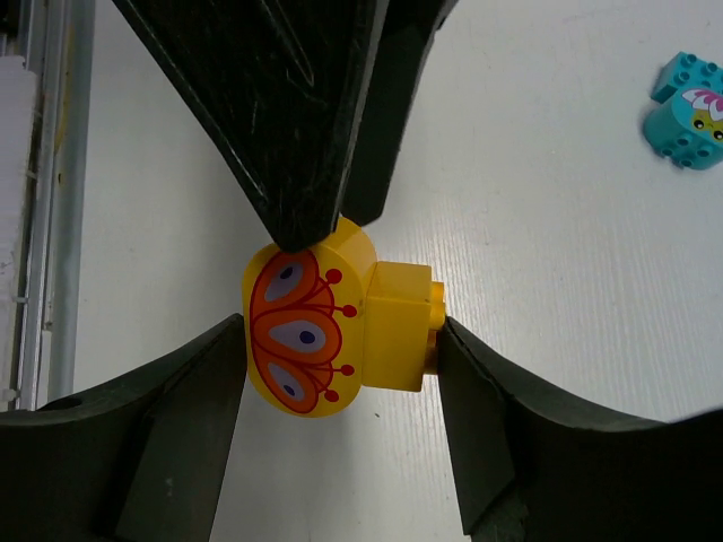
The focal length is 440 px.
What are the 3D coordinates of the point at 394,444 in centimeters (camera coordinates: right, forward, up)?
(2.2, 29.4, -11.1)

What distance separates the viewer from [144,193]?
32.3 cm

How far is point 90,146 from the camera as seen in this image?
33.0 centimetres

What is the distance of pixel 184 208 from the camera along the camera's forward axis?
1.055ft

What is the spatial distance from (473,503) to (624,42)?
1.308 ft

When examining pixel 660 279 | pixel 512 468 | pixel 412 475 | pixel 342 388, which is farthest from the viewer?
pixel 660 279

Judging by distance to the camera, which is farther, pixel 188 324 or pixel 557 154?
pixel 557 154

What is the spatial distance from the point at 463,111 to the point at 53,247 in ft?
1.083

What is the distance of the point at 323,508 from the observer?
0.936 ft

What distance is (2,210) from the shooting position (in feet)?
1.033

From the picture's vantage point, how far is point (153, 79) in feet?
1.118

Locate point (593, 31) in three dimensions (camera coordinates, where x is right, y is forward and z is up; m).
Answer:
(0.189, 0.357, 0.201)

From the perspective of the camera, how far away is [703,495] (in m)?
0.039

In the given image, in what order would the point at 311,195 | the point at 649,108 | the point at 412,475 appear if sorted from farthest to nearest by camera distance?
1. the point at 649,108
2. the point at 412,475
3. the point at 311,195

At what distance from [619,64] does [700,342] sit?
0.223m

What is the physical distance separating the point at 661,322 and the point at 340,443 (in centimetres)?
24.2

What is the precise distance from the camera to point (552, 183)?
0.331m

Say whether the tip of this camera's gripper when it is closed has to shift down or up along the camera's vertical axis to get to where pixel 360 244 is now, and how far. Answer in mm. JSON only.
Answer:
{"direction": "up", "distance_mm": 27}

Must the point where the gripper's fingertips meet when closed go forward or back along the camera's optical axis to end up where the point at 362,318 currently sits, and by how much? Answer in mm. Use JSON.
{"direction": "back", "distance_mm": 18}

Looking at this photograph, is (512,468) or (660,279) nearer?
(512,468)

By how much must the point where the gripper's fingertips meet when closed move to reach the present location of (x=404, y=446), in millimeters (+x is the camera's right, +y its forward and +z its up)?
(35, 144, -96)

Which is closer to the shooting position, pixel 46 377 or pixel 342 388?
pixel 342 388

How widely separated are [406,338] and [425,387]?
0.180 metres

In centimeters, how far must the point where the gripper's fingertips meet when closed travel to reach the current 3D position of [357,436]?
17.0

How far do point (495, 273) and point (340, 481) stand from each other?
177 mm

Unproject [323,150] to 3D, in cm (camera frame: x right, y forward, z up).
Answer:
(-0.8, 9.4, 2.7)

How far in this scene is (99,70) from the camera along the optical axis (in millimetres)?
340
